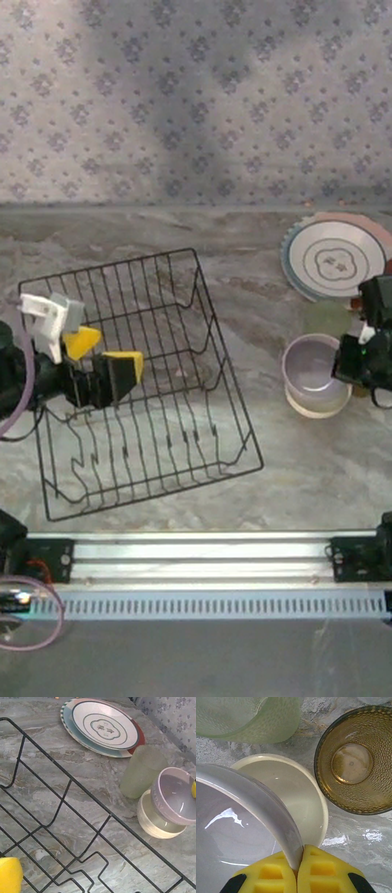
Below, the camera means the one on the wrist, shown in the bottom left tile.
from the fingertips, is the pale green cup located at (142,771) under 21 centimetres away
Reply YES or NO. NO
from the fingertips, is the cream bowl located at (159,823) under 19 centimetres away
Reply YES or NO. NO
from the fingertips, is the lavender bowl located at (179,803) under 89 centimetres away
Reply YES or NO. YES
